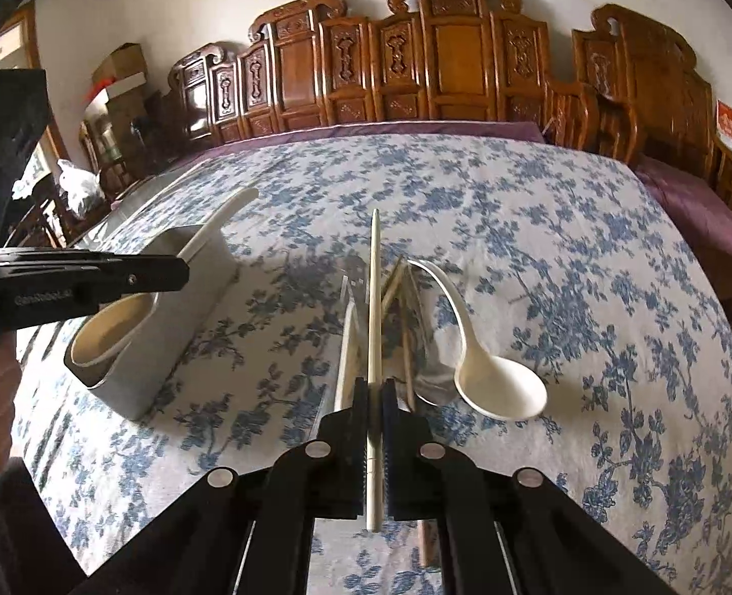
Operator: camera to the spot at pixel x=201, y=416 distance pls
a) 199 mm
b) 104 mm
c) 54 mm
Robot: a) 199 mm
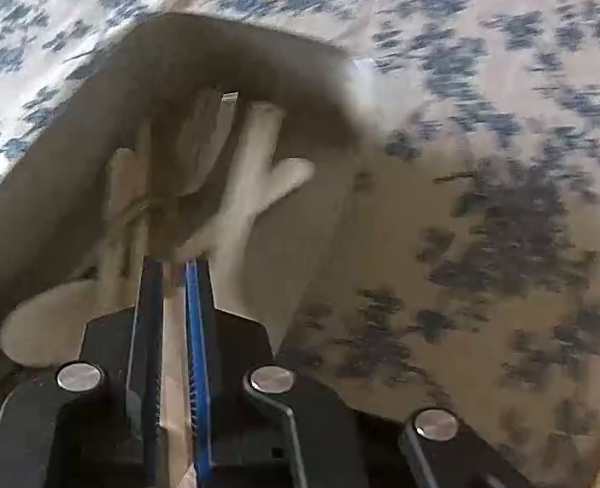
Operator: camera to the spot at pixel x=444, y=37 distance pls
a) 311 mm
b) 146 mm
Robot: a) 311 mm
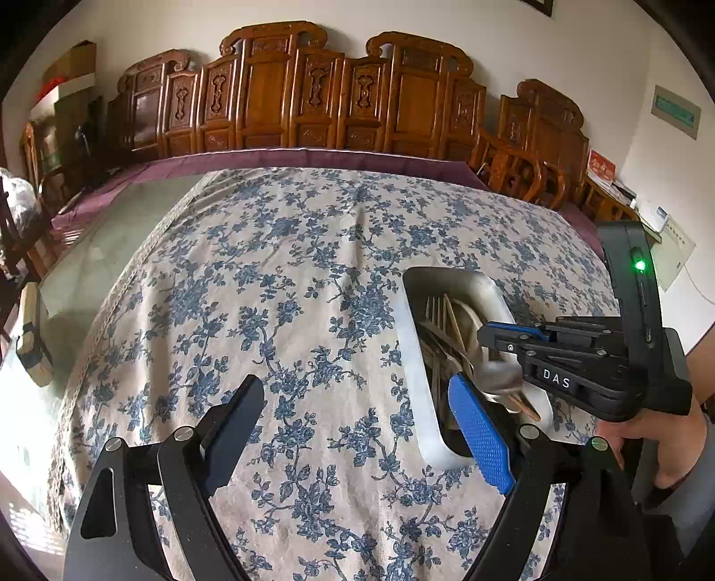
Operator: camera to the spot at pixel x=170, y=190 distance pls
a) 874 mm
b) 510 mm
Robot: b) 510 mm
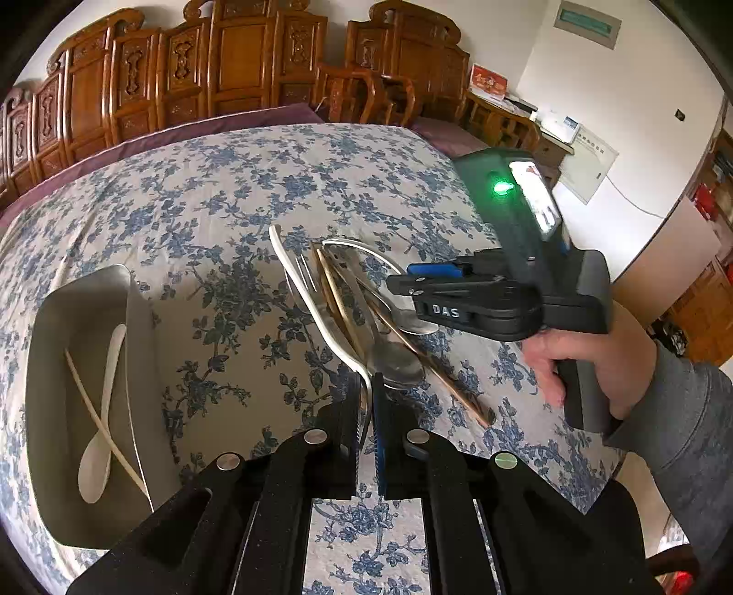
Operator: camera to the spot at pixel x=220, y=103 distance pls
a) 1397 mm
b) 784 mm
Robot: b) 784 mm
